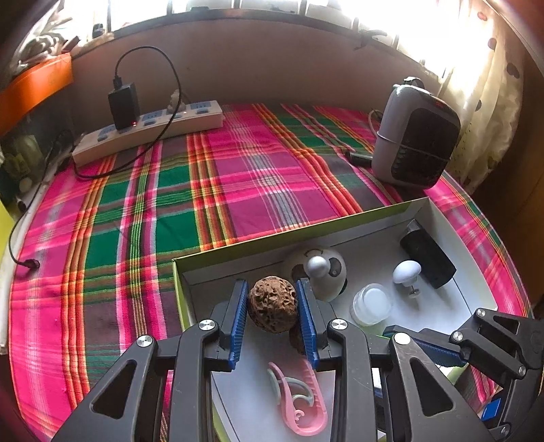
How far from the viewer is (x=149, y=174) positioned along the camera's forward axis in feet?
0.667

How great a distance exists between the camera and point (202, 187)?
0.639 ft

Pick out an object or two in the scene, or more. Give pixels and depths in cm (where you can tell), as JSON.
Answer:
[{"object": "black charger", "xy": [124, 105], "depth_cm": 20.6}, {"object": "clear lidded jar", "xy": [371, 303]}, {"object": "box", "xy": [306, 231], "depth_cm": 13.3}, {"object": "brown walnut", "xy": [272, 303], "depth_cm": 10.1}, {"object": "white mushroom-shaped knob", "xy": [407, 272], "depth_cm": 13.4}]

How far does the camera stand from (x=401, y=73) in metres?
0.377

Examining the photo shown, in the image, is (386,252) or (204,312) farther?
(386,252)

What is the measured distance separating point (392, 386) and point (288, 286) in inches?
2.92

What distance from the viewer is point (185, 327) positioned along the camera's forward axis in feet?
0.288

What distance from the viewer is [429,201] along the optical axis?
0.567ft

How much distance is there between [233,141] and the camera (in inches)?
10.08

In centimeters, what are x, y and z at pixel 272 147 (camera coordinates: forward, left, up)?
(25.7, 0.0, 10.8)

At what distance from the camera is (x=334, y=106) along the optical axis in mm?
440

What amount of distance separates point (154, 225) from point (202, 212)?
0.045 m

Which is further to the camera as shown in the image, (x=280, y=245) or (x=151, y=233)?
(x=151, y=233)

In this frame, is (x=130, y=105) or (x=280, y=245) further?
(x=130, y=105)

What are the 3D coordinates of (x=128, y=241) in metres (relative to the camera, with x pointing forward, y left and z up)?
(0.148, 0.122, -0.008)

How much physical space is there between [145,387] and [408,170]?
290mm

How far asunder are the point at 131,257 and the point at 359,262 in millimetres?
183

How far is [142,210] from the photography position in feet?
0.559
